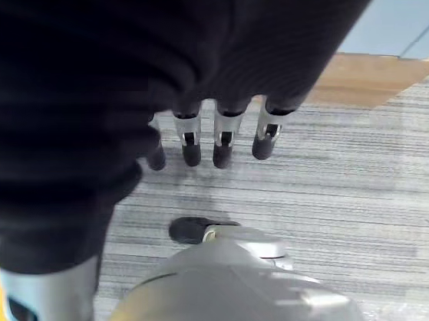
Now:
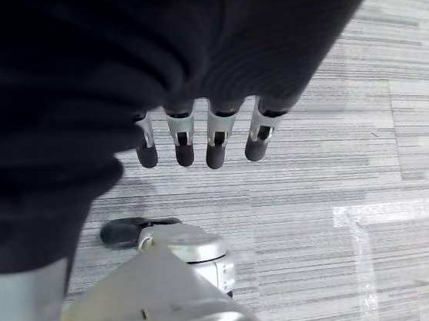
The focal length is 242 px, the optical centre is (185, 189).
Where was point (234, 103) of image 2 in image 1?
on the gripper
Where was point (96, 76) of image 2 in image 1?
on the gripper
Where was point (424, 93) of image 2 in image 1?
out of view
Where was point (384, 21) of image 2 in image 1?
out of view
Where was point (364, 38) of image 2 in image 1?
out of view
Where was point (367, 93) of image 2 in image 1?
[426, 171]
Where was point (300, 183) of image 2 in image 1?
[326, 267]
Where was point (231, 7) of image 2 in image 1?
on the gripper
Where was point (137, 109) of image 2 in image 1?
on the gripper
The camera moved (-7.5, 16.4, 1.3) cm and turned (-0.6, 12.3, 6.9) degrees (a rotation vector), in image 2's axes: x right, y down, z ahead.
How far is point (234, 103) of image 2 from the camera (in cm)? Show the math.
In image 1: it moves with the camera, so can't triangulate
Estimated depth ≈ 8.8 cm
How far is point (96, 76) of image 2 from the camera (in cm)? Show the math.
In image 1: it moves with the camera, so can't triangulate
Estimated depth ≈ 4.8 cm
